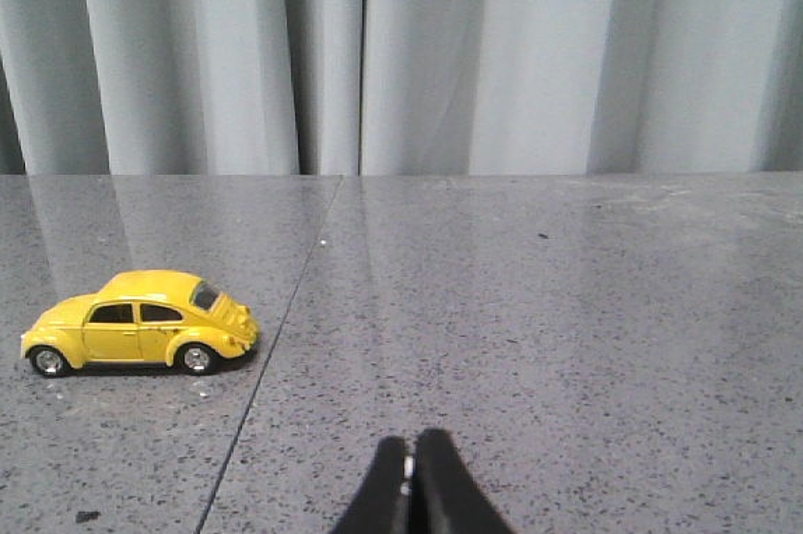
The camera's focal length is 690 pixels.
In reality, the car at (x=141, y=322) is 4.8 cm wide.
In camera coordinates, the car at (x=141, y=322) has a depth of 31.9 cm.
